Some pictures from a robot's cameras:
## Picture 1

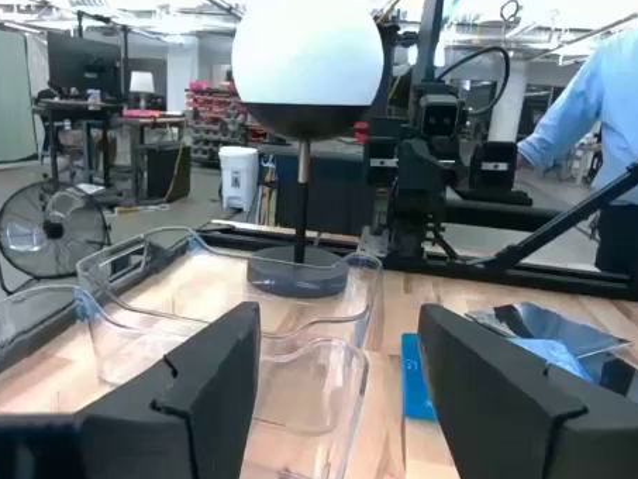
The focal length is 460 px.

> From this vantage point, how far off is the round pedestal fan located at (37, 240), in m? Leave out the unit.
2.20
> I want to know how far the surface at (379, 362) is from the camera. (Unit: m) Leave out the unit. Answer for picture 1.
0.45
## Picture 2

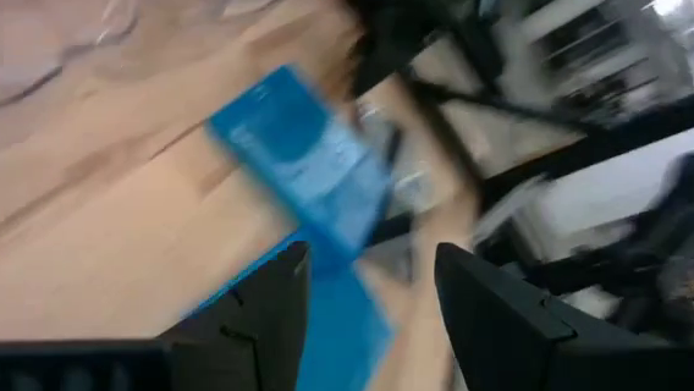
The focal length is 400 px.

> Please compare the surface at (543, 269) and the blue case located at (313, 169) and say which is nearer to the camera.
blue case located at (313, 169)
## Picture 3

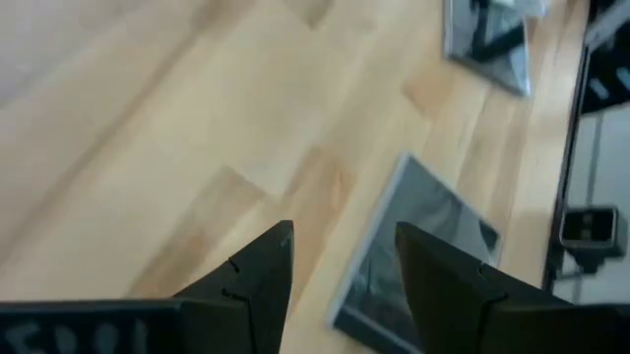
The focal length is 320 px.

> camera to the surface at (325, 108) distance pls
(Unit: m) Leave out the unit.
0.26
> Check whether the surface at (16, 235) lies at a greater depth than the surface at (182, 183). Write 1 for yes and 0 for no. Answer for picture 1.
0
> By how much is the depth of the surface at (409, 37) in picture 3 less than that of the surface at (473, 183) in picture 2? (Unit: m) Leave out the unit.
0.39
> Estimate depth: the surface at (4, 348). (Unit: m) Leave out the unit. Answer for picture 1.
0.39
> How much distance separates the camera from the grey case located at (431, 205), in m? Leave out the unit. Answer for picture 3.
0.30
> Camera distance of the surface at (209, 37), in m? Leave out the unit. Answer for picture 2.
0.38
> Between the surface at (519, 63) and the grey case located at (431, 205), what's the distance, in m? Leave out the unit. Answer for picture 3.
0.23
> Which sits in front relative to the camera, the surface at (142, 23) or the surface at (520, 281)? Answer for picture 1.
surface at (520, 281)
